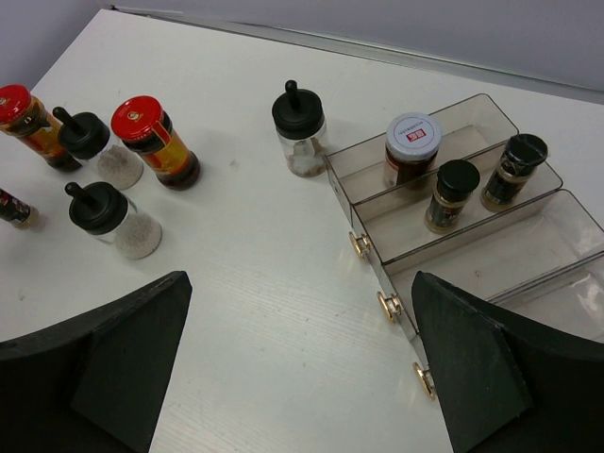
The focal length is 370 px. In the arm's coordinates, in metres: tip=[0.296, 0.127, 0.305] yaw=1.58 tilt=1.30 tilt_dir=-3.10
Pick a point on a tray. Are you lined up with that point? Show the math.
Tray: pixel (500, 250)
Spot straight below the gripper: (342, 358)
Error right in the image ≈ 0.196 m
Error up in the image ≈ 0.118 m
Image right, in the arm's axes = (cos(yaw), sin(yaw)) = (cos(1.58), sin(1.58)) = (-0.009, 1.000)
Image up, in the arm's axes = (-sin(yaw), cos(yaw)) = (-1.000, -0.009)
Move = error right · image right + error up · image up = 0.196 · (-0.009, 1.000) + 0.118 · (-1.000, -0.009) = (-0.120, 0.195) m
Target = tip + move = (0.296, 0.127) + (-0.120, 0.195) = (0.176, 0.322) m
Distance to move = √((-0.120)² + 0.195²) = 0.229 m
Lined up (within 0.02 m)? 0.229 ≥ 0.02, so no
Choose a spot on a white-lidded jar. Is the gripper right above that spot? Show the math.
White-lidded jar: pixel (413, 145)
Spot straight below the gripper: (342, 358)
Error right in the image ≈ 0.096 m
Error up in the image ≈ 0.212 m
Image right, in the arm's axes = (cos(yaw), sin(yaw)) = (cos(1.58), sin(1.58)) = (-0.009, 1.000)
Image up, in the arm's axes = (-sin(yaw), cos(yaw)) = (-1.000, -0.009)
Move = error right · image right + error up · image up = 0.096 · (-0.009, 1.000) + 0.212 · (-1.000, -0.009) = (-0.213, 0.094) m
Target = tip + move = (0.296, 0.127) + (-0.213, 0.094) = (0.083, 0.221) m
Distance to move = √((-0.213)² + 0.094²) = 0.233 m
Lined up (within 0.02 m)? 0.233 ≥ 0.02, so no
